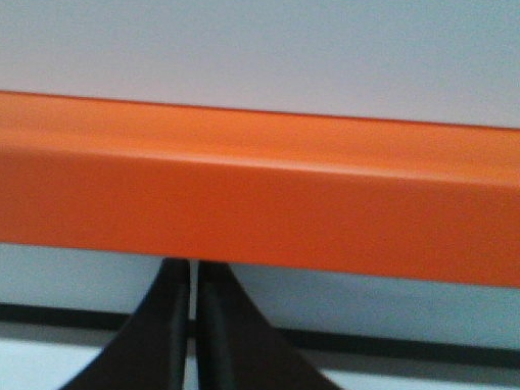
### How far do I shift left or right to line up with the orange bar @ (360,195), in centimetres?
Right by 2.8 cm

